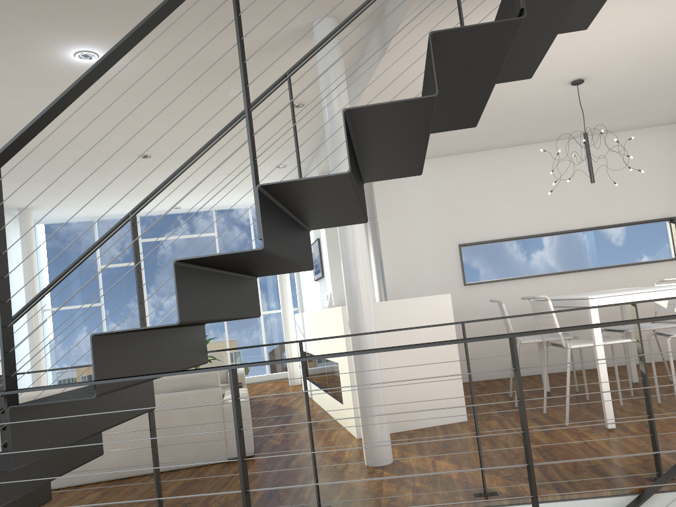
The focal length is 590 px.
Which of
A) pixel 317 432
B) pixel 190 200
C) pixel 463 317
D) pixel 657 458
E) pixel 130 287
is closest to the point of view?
pixel 657 458

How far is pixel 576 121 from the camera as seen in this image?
5.05 metres

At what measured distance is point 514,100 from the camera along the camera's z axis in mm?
4313

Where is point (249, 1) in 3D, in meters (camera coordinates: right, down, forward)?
(-0.45, -1.34, 2.93)

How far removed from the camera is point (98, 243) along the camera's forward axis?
248 centimetres

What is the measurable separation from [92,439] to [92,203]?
5.03 metres

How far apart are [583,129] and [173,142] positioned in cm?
367

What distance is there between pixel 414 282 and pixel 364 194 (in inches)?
136

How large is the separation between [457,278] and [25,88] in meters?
3.90

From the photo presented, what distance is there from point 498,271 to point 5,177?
4727 millimetres

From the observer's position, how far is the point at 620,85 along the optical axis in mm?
4258

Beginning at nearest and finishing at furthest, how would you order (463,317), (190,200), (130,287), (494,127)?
1. (494,127)
2. (463,317)
3. (190,200)
4. (130,287)

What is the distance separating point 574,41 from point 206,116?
8.53 ft

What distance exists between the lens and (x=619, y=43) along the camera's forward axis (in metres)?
3.49

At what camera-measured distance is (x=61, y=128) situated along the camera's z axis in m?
4.35

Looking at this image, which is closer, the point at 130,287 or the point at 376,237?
the point at 376,237

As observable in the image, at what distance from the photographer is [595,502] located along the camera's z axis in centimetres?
226

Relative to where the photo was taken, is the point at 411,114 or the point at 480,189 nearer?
the point at 411,114

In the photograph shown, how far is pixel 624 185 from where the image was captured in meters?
5.56

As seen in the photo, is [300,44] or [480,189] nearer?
[300,44]

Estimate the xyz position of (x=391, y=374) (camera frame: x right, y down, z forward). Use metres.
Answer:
(0.34, 0.68, 3.78)

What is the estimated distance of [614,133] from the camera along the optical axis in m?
5.60

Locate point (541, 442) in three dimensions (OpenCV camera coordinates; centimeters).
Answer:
(107, 92, 309)
